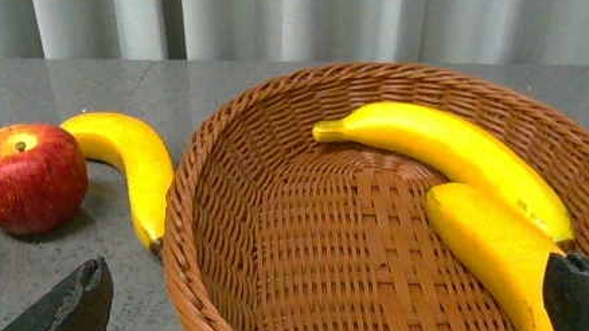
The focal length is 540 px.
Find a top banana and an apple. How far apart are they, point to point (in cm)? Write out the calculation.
Top banana: pixel (433, 136), depth ≈ 38.5 cm
Apple: pixel (27, 168), depth ≈ 33.0 cm
Offset in the image plane ≈ 26.8 cm
Depth offset = 38.5 − 33.0 = 5.5 cm
Distance = √(offset in the image plane² + depth offset²) = √(26.8² + 5.5²) = 27.4 cm
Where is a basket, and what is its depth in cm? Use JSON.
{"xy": [316, 289], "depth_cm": 29.9}
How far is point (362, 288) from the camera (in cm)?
30.0
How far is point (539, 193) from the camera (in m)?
0.317
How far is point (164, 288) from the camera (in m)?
0.315
